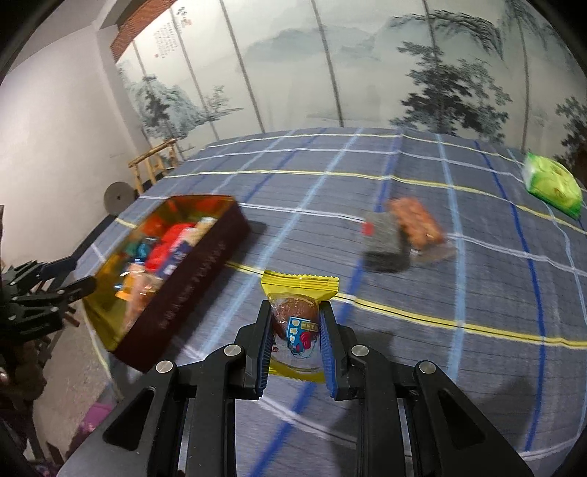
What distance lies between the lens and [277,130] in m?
1.206

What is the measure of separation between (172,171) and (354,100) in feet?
2.837

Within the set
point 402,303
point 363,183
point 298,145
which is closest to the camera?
point 402,303

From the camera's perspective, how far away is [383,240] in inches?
7.79

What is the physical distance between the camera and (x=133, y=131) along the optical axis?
2.249 metres

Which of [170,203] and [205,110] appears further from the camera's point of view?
[205,110]

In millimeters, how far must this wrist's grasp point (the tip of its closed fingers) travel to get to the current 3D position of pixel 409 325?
101

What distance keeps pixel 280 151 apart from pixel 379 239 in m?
0.392

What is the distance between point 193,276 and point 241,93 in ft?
4.370

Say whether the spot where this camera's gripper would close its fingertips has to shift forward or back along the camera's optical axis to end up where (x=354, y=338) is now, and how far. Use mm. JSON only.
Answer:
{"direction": "back", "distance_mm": 44}

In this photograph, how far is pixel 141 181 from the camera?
4.123ft

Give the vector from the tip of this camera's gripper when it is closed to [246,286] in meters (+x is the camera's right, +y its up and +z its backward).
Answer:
(-0.052, -0.003, -0.103)

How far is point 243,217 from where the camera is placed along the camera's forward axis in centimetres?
28.5

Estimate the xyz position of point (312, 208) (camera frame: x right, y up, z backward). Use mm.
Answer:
(25, 54, -301)

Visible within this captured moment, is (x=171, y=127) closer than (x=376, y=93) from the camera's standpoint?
No

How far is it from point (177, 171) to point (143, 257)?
1.517 ft

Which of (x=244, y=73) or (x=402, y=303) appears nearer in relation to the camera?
(x=402, y=303)

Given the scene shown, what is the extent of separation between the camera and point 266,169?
1.437 feet

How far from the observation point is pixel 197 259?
0.225 m

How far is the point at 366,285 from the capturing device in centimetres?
19.9

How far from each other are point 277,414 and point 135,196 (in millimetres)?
3498

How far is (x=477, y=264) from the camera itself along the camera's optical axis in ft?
0.578

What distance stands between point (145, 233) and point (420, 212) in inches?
15.89

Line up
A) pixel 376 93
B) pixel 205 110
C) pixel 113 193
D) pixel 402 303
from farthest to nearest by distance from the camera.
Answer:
pixel 113 193 > pixel 205 110 > pixel 376 93 > pixel 402 303

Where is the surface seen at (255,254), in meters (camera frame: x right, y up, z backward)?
(-0.046, -0.006, -0.264)

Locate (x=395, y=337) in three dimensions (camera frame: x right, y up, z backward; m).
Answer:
(0.080, -0.070, -0.157)

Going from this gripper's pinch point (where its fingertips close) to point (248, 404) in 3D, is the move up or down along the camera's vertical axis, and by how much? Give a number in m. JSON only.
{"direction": "down", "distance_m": 0.085}
